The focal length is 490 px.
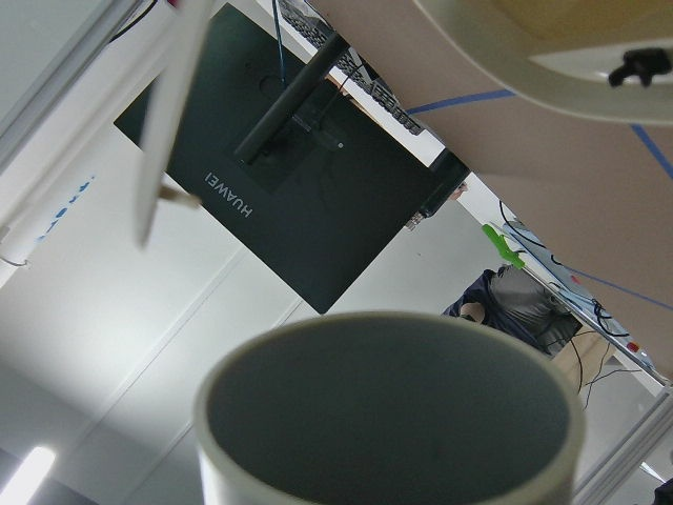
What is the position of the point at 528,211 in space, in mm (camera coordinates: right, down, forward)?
(298, -61, 761)

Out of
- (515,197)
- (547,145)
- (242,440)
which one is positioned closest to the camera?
(242,440)

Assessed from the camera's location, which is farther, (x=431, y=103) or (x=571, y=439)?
(x=431, y=103)

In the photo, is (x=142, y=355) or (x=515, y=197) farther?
(x=142, y=355)

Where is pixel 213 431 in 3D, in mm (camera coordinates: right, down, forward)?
(-31, 45, 121)

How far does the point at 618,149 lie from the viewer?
1.408ft

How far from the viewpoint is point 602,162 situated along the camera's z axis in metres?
0.468

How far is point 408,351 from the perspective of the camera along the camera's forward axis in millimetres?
149

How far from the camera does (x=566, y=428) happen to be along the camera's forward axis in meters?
0.112

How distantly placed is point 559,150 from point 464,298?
1.668 metres

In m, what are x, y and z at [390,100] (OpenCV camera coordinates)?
(0.121, -0.343, 1.110)

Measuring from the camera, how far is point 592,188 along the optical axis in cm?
53.1

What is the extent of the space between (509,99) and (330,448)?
1.467 feet

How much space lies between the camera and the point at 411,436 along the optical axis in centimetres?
15.5

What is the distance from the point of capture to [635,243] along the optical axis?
22.28 inches

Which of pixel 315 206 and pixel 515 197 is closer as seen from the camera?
pixel 515 197

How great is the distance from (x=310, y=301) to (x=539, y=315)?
1370 mm

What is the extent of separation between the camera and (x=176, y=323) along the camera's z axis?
2713 mm

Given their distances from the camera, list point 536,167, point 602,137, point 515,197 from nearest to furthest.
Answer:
point 602,137, point 536,167, point 515,197

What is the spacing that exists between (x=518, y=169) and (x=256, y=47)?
1.784ft

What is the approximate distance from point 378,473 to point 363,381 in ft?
0.112

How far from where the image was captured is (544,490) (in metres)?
0.092

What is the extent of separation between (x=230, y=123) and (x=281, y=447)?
81.5cm
